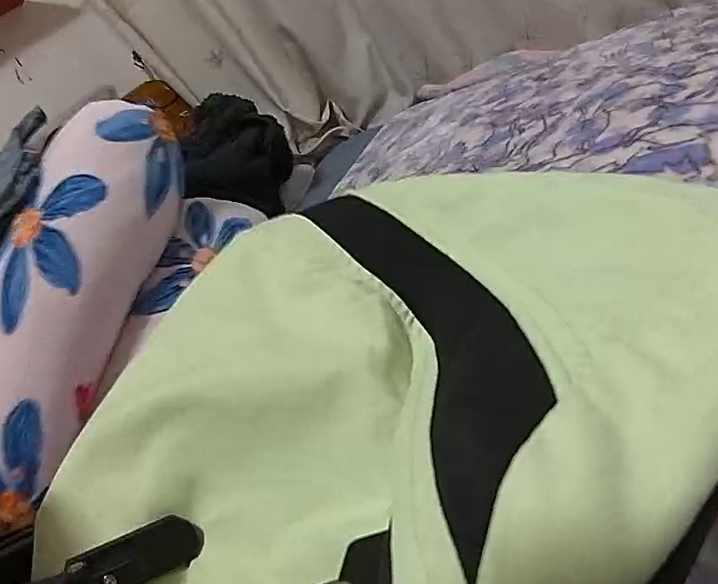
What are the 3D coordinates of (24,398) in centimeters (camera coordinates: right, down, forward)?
(-41.1, 11.0, 52.8)

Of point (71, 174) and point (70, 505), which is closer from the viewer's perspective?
point (70, 505)

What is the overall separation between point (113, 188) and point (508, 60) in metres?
0.797

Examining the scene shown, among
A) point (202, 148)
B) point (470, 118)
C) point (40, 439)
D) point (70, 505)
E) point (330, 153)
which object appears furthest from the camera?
point (330, 153)

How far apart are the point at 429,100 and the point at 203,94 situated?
59.8cm

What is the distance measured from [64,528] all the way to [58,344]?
1.534ft

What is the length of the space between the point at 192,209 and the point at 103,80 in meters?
0.836

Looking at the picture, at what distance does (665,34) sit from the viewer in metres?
0.640

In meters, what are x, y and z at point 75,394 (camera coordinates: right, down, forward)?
(-0.367, 0.116, 0.588)

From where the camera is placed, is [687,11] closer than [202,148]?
Yes

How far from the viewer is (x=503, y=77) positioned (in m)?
0.891

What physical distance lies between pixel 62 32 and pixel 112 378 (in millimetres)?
1221

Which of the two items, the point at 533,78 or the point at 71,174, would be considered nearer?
the point at 71,174

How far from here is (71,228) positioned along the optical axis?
0.617 m

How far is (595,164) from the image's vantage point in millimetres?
474

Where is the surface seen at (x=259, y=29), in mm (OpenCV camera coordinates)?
(-254, -618, 1110)

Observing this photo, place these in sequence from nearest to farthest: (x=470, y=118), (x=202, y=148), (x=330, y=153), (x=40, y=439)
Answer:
(x=40, y=439)
(x=470, y=118)
(x=202, y=148)
(x=330, y=153)

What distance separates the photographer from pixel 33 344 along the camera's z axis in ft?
1.811

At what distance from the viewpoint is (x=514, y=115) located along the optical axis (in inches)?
28.25

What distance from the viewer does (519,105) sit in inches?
29.12

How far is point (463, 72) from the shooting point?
114.6cm

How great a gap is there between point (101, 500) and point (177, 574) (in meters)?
0.048

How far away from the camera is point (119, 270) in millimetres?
666
